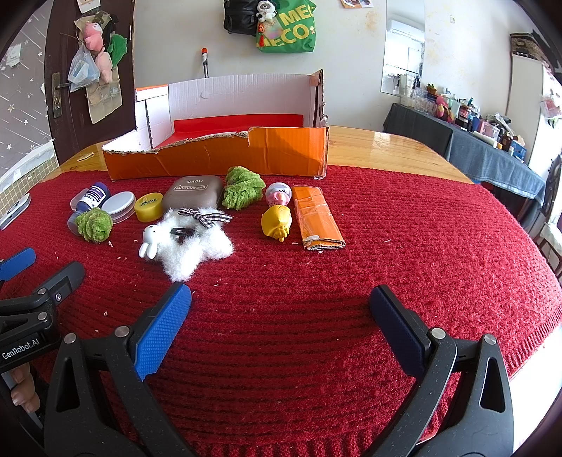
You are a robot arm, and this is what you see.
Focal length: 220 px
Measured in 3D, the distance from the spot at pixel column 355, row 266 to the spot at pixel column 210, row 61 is 147.5 cm.
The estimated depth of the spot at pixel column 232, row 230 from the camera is 15.2 cm.
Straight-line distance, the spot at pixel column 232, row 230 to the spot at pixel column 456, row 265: 17.3 cm.
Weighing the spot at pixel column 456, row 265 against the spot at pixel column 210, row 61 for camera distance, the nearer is the spot at pixel column 456, row 265.
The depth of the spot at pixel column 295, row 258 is 13.2 cm.
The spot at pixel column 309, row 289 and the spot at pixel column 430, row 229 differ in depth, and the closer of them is the spot at pixel column 309, row 289.
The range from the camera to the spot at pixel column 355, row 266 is 12.7 cm.
